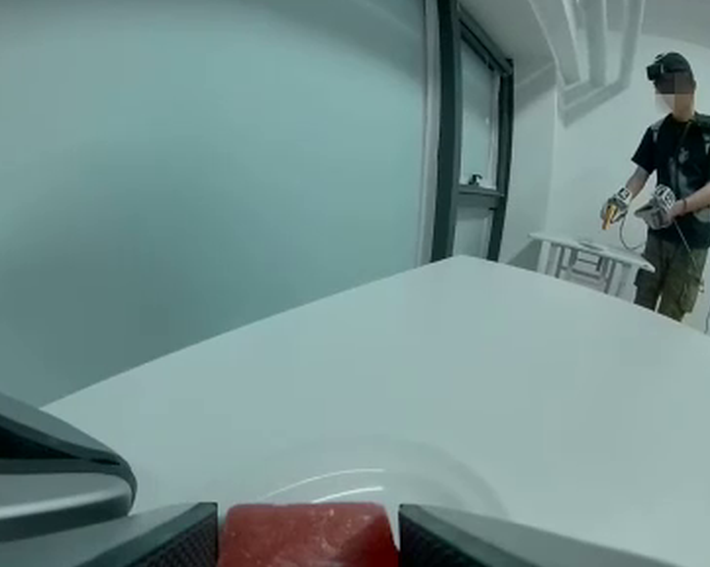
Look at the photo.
- the spot at pixel column 344, row 430 compared to the spot at pixel column 352, row 267, nearer: the spot at pixel column 344, row 430
- measured depth of the spot at pixel column 385, row 140: 101.5 cm
- the spot at pixel column 554, row 414 depth estimate: 19.8 cm
- the spot at pixel column 483, row 169 camera range: 174.2 cm
- the spot at pixel column 385, row 140 distance from the spot at pixel column 450, row 530: 110.0 cm
